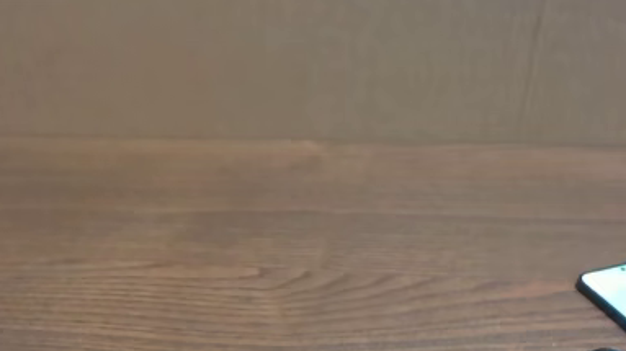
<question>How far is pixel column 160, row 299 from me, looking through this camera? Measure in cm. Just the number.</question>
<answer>37.4</answer>
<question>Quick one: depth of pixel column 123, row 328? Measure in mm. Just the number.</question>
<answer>346</answer>
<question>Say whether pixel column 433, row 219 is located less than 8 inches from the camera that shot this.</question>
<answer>no</answer>
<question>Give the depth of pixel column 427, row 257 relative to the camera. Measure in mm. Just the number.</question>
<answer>414</answer>
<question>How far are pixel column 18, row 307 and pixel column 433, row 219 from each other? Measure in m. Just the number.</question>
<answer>0.335</answer>
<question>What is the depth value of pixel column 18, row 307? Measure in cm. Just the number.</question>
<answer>36.7</answer>
